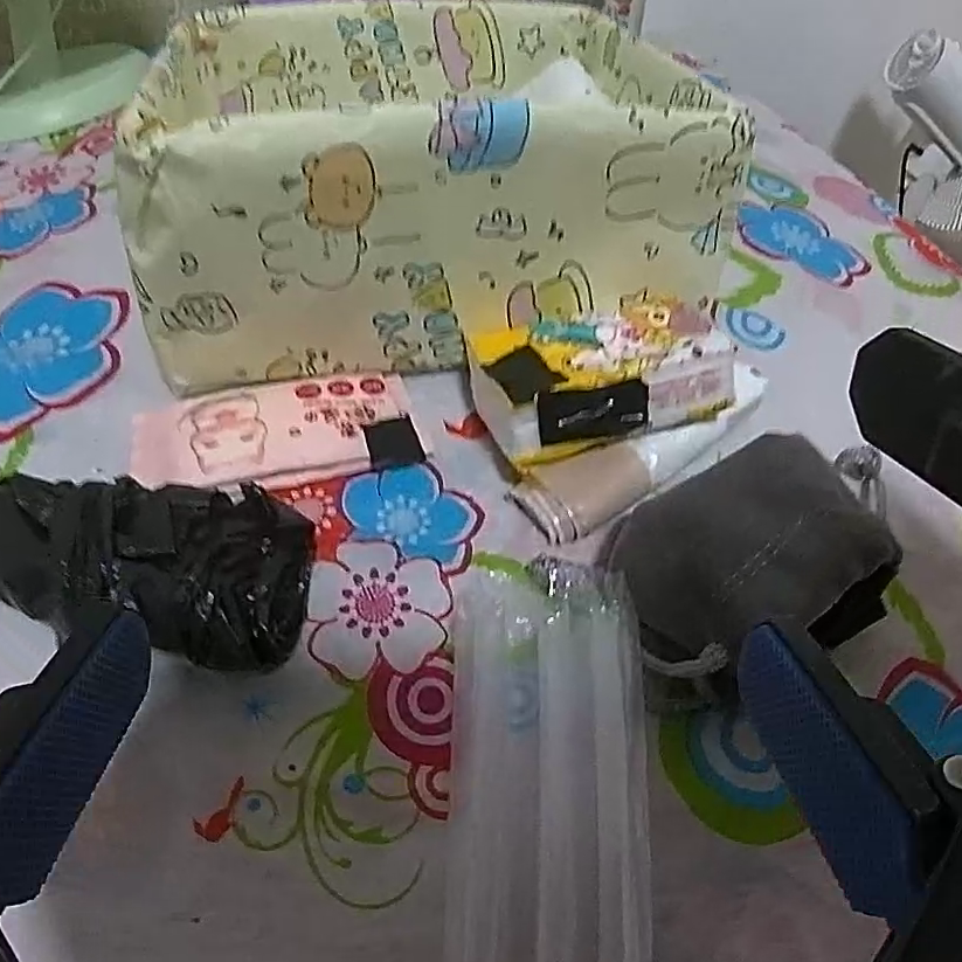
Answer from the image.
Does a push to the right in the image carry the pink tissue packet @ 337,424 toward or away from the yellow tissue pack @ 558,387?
toward

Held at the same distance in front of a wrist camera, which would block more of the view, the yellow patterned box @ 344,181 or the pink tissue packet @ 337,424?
the yellow patterned box

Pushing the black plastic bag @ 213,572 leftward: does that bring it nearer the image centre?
no

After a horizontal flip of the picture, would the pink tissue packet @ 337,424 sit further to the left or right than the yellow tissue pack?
right

